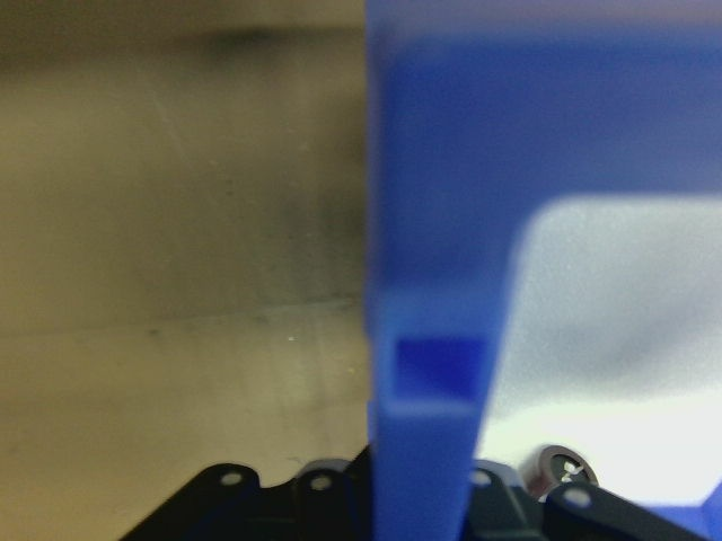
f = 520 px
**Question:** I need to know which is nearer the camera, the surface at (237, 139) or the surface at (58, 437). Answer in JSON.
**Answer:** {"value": "surface at (237, 139)"}

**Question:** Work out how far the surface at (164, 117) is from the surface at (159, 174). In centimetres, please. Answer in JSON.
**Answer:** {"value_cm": 2.4}

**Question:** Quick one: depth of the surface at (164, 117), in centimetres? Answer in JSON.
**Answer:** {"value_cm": 21.3}

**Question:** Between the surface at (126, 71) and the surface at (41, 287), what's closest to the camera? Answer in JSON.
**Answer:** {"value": "surface at (126, 71)"}

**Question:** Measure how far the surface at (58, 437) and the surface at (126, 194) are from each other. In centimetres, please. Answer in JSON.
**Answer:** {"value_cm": 17.2}

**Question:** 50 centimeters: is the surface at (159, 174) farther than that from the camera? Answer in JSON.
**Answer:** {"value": false}

